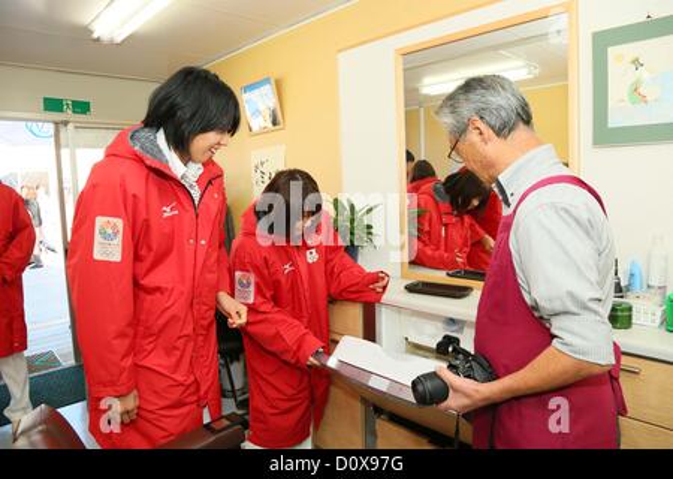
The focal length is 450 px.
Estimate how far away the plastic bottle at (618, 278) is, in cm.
157.7
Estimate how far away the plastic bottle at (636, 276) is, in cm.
157.5
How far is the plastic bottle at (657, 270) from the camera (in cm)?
153.5
